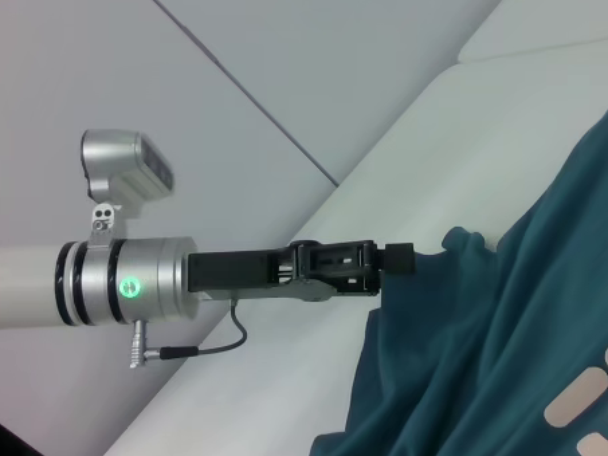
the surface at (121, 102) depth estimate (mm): 794
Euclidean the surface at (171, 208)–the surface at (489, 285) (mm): 412
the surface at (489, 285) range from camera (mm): 501
